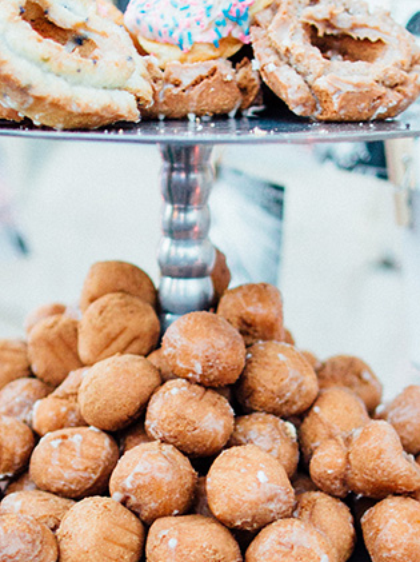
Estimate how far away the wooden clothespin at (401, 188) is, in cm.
64.9
